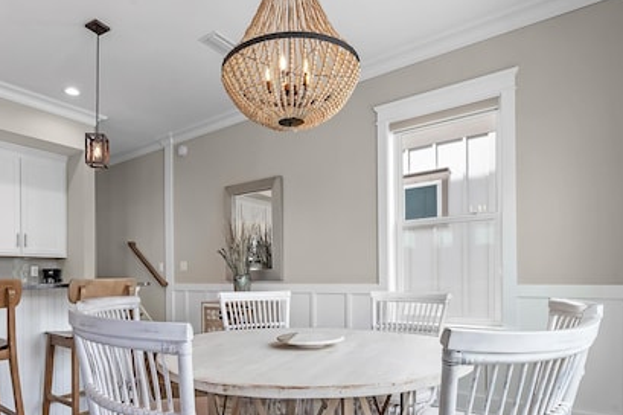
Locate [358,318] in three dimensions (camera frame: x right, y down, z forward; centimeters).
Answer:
(38, 93, 363)

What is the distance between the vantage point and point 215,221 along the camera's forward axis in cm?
475

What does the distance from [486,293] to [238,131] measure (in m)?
2.85

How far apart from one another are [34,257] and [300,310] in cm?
291

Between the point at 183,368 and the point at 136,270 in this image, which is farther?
the point at 136,270

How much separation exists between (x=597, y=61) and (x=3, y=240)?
501 cm

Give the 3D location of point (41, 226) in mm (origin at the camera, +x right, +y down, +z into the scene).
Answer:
(-2867, 202, 4375)

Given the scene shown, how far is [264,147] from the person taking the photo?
4.42 m

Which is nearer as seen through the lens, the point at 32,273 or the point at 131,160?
the point at 32,273

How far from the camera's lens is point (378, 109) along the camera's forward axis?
3.70m

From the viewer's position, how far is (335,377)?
127 centimetres

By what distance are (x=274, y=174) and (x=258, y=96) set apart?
2.41 meters

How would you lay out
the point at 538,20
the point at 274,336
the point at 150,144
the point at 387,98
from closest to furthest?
the point at 274,336 → the point at 538,20 → the point at 387,98 → the point at 150,144

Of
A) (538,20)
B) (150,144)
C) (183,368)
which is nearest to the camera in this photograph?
(183,368)

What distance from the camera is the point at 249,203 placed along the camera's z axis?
4502 millimetres

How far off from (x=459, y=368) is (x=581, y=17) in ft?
9.65

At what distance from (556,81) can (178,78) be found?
286 centimetres

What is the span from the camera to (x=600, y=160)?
2.83 meters

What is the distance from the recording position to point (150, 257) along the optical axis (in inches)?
211

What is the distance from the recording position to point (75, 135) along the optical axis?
442cm

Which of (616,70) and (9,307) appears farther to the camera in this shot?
(616,70)

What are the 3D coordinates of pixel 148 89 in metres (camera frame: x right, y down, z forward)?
(-1.52, -1.08, 4.02)

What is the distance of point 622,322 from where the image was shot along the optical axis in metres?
2.68
